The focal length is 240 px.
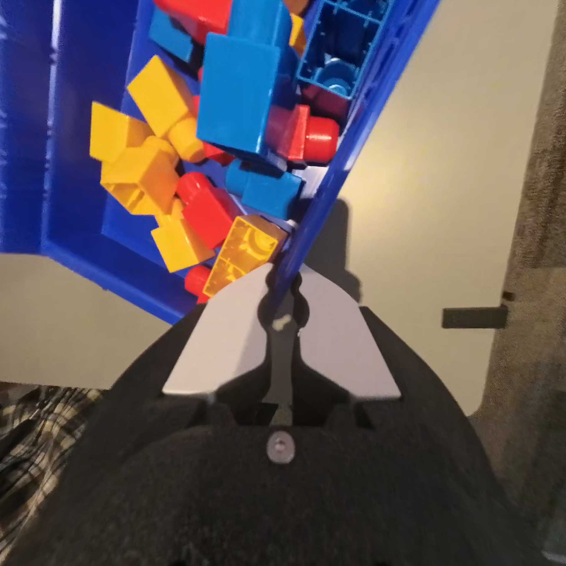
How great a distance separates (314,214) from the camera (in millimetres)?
107

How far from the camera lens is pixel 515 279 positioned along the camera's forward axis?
0.849 metres

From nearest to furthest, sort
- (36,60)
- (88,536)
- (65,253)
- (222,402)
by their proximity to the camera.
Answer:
(88,536) → (222,402) → (36,60) → (65,253)

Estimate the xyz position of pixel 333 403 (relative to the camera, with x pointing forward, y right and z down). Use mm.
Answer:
(66, 14, 34)

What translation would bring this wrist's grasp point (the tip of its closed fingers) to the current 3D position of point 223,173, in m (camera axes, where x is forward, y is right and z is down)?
(0.044, -0.047, -0.078)

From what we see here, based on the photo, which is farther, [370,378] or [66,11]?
[66,11]

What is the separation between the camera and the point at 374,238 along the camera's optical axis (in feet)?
0.650

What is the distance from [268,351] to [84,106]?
232mm

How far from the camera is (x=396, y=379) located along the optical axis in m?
0.068

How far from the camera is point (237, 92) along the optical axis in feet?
0.349

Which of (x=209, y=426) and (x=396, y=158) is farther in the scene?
(x=396, y=158)

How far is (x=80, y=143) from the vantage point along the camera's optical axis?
185 mm

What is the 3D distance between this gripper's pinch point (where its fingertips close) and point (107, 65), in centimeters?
20.1

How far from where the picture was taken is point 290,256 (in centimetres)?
11.9

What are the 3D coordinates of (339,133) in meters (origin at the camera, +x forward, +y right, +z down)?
(0.159, 0.038, -0.100)

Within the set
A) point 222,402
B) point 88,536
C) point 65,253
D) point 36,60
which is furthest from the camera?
point 65,253

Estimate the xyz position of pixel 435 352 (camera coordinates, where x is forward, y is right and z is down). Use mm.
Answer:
(217, 140, 64)

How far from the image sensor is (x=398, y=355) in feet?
0.244

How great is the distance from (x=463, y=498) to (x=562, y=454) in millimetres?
1689

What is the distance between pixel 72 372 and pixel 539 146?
126.1 cm

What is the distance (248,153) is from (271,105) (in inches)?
0.87

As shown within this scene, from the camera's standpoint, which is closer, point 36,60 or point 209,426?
point 209,426

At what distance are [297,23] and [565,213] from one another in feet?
3.589

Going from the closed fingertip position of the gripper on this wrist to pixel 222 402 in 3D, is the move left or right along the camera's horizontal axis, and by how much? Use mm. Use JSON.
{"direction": "left", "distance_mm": 16}

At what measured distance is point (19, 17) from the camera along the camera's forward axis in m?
0.134

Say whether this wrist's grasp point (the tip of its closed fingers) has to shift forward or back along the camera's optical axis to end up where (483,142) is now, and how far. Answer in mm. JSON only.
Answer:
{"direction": "forward", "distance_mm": 20}

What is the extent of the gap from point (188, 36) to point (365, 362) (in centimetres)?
22.5
